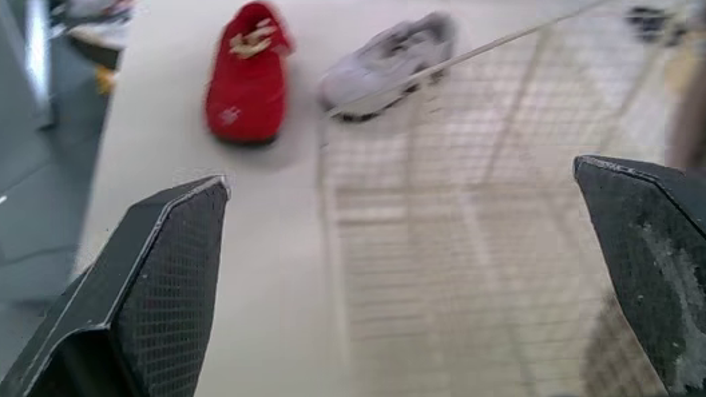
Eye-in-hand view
(1) Suppose someone at the camera is told the red shoe located at x=245, y=103 is leftward of the white shoe located at x=367, y=83. Were they told the truth?
Solution: yes
(2) Turn this picture upside down. Is the red shoe located at x=245, y=103 then on the left or right of the white shoe located at x=367, y=83?
Solution: right
